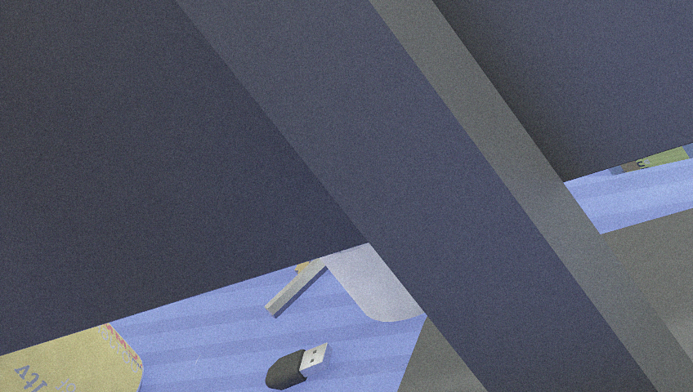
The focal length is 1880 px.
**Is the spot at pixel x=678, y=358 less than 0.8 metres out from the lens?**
Yes.

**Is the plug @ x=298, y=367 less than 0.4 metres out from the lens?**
No.

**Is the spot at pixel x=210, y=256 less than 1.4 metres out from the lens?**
Yes.

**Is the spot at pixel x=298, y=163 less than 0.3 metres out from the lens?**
No.

